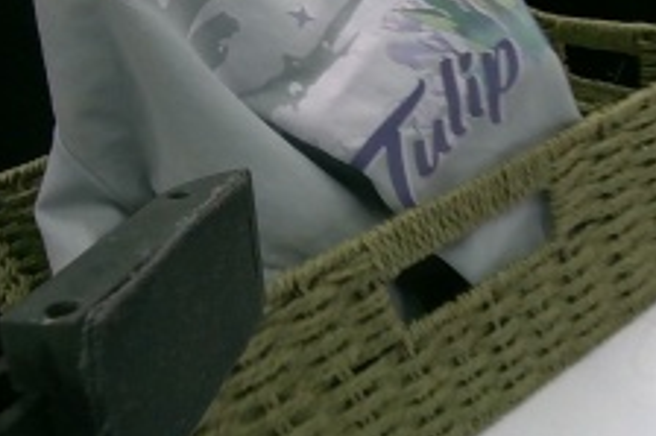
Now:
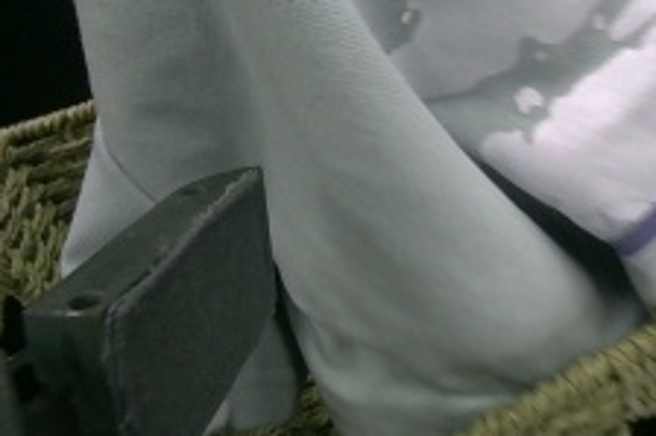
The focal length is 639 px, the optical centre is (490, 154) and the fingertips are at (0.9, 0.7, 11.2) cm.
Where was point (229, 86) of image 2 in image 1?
[132, 97]
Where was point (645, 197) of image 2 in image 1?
[362, 134]
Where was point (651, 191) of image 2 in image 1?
[364, 130]
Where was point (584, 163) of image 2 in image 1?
[325, 118]
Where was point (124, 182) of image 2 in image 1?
[73, 162]
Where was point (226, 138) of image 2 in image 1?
[133, 129]
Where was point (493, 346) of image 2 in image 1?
[290, 230]
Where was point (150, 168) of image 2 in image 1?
[88, 151]
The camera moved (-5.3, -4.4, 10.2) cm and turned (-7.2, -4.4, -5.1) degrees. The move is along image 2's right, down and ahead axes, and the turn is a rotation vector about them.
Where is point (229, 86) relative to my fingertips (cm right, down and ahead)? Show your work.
Same point in image 1: (132, 97)
Lens distortion: small
Corrected for the turn = (132, 97) rotated by (7.2, 4.4, 5.1) degrees = (197, -11)
Parallax in y = -11 - 86 = -97 px
Pixels from centre = -11 - 154 = -165 px
Depth = (focal length × move down - pixels from centre × move ahead) / parallax = (639 × (-4.4) - (-165) × 10.2) / (-97) = (-2811.6 - (-1683)) / (-97) = -1128.6 / (-97) = 11.6 cm
Right of the camera = (x - centre x) × depth / focal length = (229 - 490) × 11.6 / 639 = -4.7 cm
Down from the camera = (y - centre y) × depth / focal length = (86 - 154) × 11.6 / 639 = -1.2 cm
From the fingertips = (right, down, depth) - fingertips = (-4.7, -1.2, 11.6) - (0.9, 0.7, 11.2) = (-5.6, -1.9, 0.4) cm
Between the fingers? no
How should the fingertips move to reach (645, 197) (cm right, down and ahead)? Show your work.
Same point in image 1: (362, 134)
Lens distortion: small
Corrected for the turn = (362, 134) rotated by (7.2, 4.4, 5.1) degrees = (417, 44)
Parallax in x = 417 - 645 = -228 px
Pixels from centre = 417 - 490 = -73 px
Depth = (focal length × move right - pixels from centre × move ahead) / parallax = (639 × (-5.3) - (-73) × 10.2) / (-228) = (-3386.7 - (-744.6)) / (-228) = -2642.1 / (-228) = 11.6 cm
Right of the camera = (x - centre x) × depth / focal length = (645 - 490) × 11.6 / 639 = 2.8 cm
Down from the camera = (y - centre y) × depth / focal length = (197 - 154) × 11.6 / 639 = 0.8 cm
From the fingertips = (right, down, depth) - fingertips = (2.8, 0.8, 11.6) - (0.9, 0.7, 11.2) = (1.9, 0.1, 0.4) cm
Between the fingers? yes
